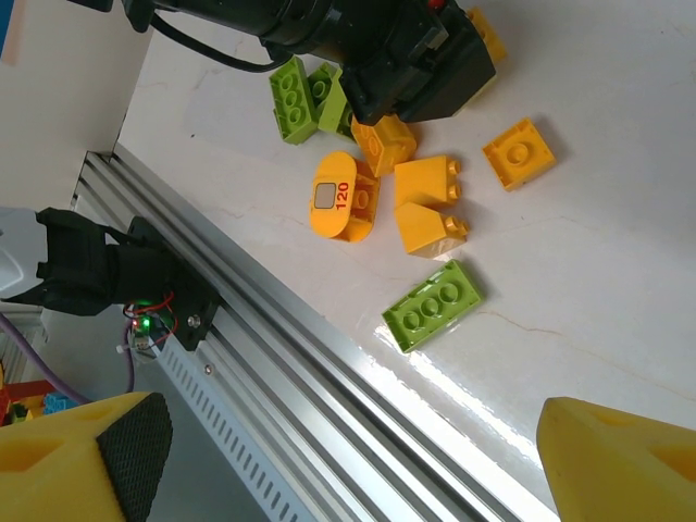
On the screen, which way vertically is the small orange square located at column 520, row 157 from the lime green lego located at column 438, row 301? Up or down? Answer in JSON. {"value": "up"}
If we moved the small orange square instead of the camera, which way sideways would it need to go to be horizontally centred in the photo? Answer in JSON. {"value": "left"}
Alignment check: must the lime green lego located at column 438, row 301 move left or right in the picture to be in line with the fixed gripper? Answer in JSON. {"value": "left"}
